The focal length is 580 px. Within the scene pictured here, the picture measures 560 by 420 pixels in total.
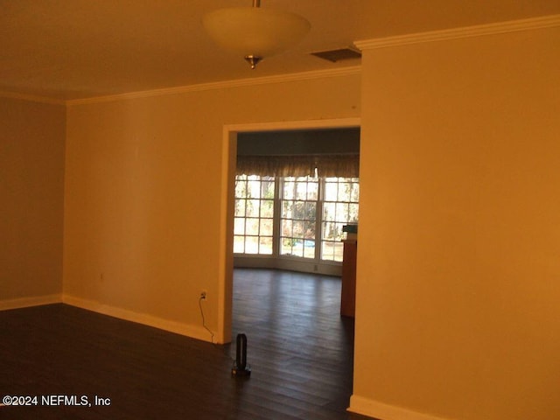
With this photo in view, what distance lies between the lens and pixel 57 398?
3.93 metres

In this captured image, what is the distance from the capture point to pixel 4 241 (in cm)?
654

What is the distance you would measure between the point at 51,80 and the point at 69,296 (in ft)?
8.94

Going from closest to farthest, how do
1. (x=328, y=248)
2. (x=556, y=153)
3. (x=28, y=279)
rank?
(x=556, y=153) < (x=28, y=279) < (x=328, y=248)

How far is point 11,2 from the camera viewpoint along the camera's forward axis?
3.23 meters

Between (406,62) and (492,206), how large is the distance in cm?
106

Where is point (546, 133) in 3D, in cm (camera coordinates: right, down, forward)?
(147, -42, 319)

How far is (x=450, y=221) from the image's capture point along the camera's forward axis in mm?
3506

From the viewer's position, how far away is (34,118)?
6.73 meters

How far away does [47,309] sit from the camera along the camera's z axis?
263 inches

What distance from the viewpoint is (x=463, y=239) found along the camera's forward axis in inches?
136

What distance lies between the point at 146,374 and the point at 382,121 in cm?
264

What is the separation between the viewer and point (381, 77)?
12.4ft

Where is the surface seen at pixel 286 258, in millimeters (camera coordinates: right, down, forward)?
(123, 909, 10805)

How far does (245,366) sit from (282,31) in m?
3.24

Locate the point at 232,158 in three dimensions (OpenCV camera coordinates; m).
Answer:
(-0.45, -0.49, 5.49)

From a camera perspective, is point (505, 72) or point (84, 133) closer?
point (505, 72)

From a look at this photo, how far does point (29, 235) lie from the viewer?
266 inches

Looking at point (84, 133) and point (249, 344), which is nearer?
point (249, 344)

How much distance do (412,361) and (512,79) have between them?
180 centimetres

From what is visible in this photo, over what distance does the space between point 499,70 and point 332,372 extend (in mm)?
2685

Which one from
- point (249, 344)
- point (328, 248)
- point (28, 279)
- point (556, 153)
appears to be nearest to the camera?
point (556, 153)

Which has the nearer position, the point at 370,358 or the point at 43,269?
the point at 370,358
